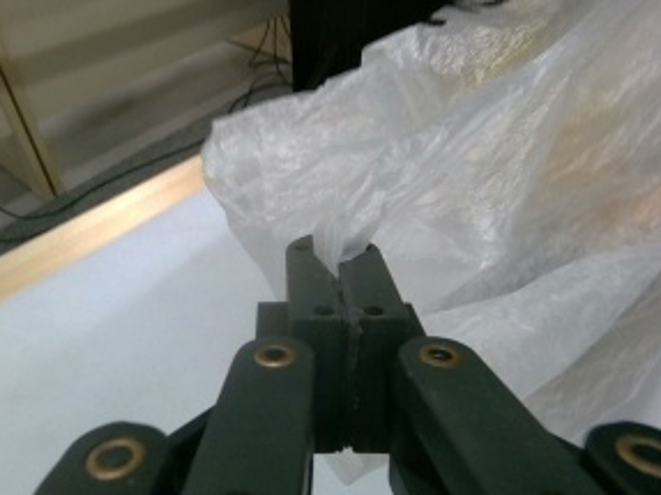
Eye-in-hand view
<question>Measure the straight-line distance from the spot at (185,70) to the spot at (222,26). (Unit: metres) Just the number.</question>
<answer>0.515</answer>
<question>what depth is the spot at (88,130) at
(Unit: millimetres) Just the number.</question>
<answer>1784</answer>
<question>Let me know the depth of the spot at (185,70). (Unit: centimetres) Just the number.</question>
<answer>216.0</answer>
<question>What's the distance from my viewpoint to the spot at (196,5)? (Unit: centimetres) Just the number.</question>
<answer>159.4</answer>
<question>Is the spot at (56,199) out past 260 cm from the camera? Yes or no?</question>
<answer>No.</answer>
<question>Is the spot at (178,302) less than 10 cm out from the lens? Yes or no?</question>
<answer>No.</answer>
